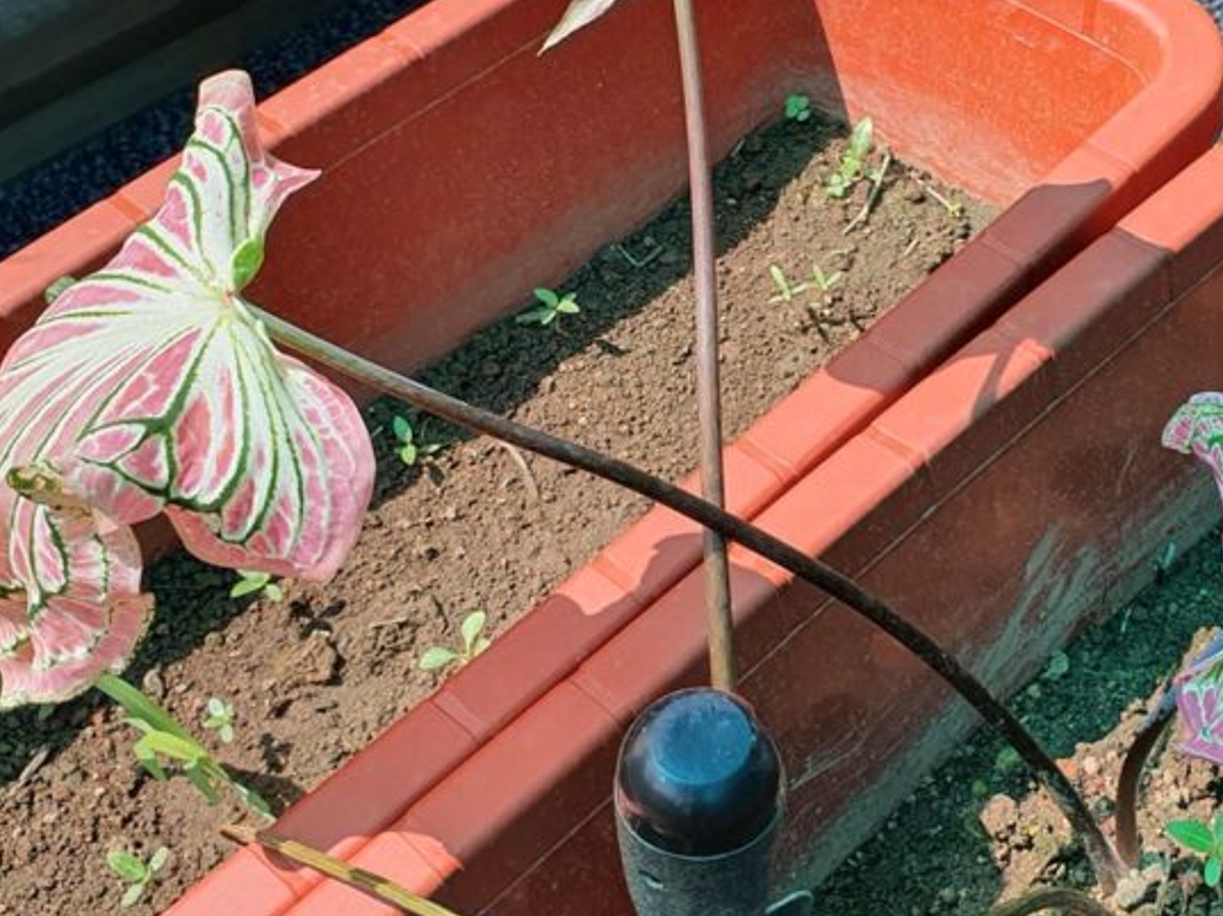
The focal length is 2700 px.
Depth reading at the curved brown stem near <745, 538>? 55.1 cm
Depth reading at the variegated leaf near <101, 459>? 50.8 cm
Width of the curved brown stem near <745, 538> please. 0.5 cm
